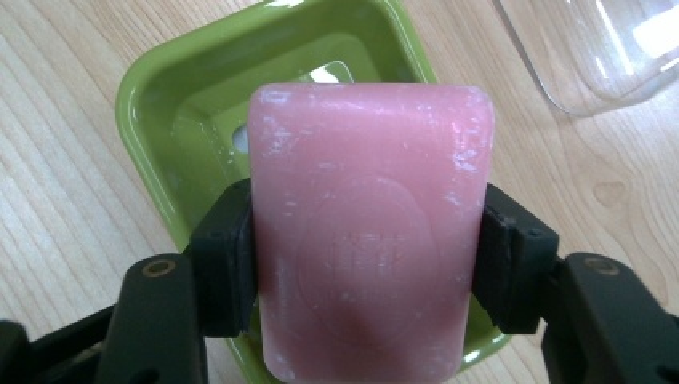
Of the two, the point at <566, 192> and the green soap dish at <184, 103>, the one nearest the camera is the green soap dish at <184, 103>.
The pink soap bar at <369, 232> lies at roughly 0.073 meters from the camera.
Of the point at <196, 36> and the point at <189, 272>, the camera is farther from the point at <196, 36>.
